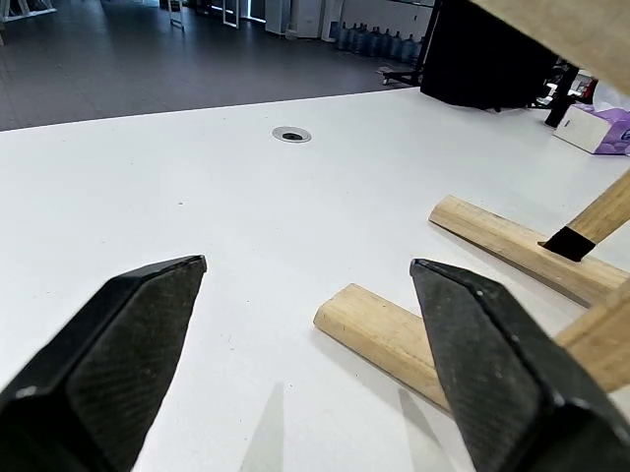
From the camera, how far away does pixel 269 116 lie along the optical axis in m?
0.480

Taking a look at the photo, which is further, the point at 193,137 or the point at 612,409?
the point at 193,137

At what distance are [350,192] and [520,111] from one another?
73.3cm

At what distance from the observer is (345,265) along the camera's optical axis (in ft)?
0.808

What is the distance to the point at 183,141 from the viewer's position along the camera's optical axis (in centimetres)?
36.9

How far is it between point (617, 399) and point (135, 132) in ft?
1.689

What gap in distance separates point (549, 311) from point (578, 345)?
149mm

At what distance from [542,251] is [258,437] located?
0.262 m

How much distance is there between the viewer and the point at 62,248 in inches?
8.46

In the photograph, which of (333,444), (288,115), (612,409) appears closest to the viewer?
(612,409)

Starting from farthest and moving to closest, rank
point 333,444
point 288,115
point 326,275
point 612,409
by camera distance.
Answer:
point 288,115 > point 326,275 > point 333,444 > point 612,409

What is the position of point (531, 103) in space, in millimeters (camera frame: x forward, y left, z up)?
(770, -558, 381)

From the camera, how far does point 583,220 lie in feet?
0.773

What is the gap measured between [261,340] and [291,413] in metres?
0.046

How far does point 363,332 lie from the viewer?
0.175 m

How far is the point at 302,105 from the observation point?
1.784ft

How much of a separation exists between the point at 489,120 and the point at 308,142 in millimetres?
488

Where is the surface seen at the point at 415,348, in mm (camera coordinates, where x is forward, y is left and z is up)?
(169, -57, -55)

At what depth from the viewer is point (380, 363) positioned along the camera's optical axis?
17.4 centimetres

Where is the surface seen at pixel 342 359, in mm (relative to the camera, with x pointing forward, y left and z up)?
(185, -17, -68)

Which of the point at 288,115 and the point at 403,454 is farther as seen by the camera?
the point at 288,115

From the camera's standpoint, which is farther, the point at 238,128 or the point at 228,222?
the point at 238,128

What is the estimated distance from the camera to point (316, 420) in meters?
0.156
